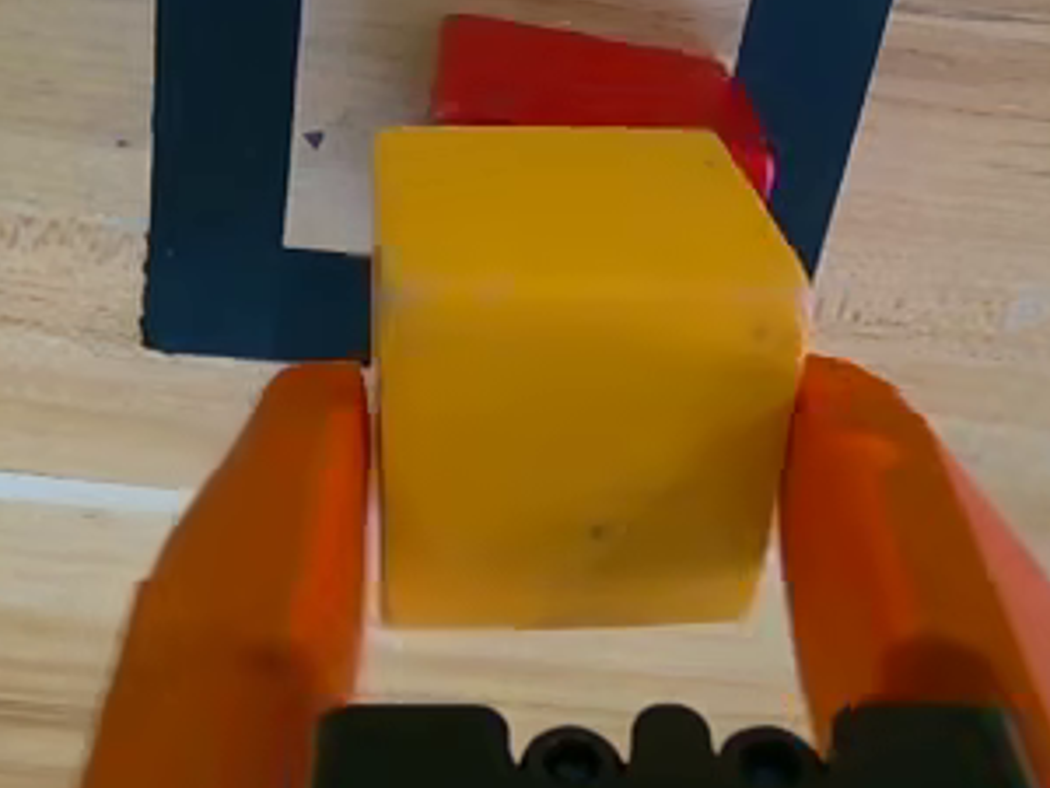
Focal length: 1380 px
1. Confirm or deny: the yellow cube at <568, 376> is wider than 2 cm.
Yes
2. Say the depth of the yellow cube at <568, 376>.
About 12.9 cm from the camera.
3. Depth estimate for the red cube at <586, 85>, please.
Close to 18.4 cm.
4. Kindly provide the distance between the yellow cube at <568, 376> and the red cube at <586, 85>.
Just about 6.6 cm.
